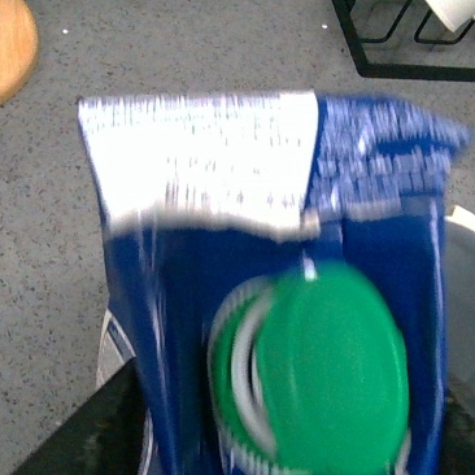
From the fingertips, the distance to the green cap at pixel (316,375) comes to 3 cm.
